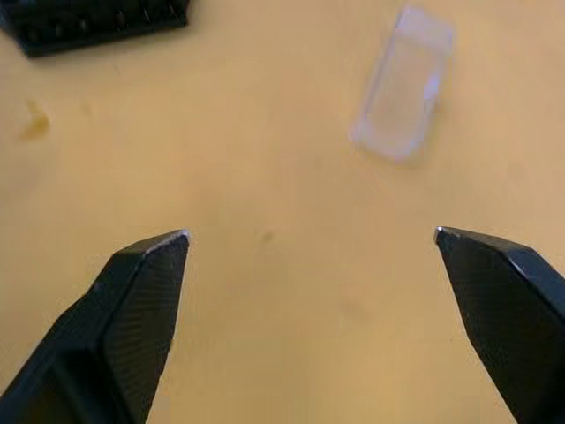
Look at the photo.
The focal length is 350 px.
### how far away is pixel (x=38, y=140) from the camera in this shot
Maybe 18.3 cm.

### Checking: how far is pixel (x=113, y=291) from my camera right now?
Maybe 6.4 cm.

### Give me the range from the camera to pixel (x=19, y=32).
I'd estimate 17.7 cm.

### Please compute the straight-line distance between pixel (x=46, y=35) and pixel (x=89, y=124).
They're about 5.0 cm apart.

